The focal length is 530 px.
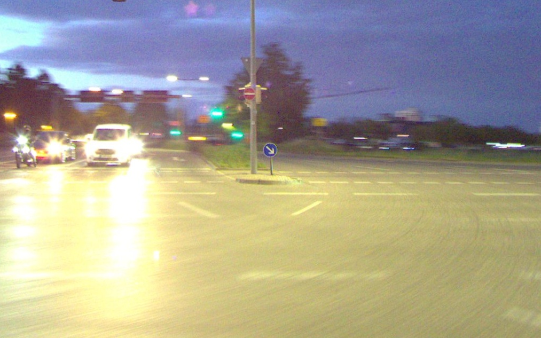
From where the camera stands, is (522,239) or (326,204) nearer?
(522,239)

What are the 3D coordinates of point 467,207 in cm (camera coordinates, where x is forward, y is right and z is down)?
(1123, 381, 70)

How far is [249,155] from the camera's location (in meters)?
22.6

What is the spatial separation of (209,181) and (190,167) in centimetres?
564

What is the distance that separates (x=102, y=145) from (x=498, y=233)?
656 inches

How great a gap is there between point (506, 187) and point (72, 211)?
1169 cm

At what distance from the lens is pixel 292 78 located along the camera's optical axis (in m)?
56.8

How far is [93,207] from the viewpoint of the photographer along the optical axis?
401 inches

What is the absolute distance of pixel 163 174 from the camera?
17.8 metres

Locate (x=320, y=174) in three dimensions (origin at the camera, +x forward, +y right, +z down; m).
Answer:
(18.79, 1.65, 0.18)

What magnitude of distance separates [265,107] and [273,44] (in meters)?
7.67

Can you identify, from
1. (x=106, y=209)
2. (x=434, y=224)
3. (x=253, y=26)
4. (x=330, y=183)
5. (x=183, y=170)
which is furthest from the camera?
(x=183, y=170)

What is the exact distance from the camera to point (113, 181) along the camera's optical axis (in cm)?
1522

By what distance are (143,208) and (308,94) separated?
46765mm

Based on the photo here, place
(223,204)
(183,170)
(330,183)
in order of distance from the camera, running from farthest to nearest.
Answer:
(183,170) > (330,183) > (223,204)

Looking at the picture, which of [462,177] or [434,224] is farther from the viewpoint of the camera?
[462,177]

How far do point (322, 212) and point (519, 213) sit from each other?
12.0ft

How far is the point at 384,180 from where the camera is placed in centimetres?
1713

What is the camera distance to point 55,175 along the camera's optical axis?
54.4ft

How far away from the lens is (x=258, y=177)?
15.8 m

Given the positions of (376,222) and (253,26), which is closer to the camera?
(376,222)

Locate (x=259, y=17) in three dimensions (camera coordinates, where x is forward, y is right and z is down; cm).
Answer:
(1761, -37, -491)

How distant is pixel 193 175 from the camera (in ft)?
57.4
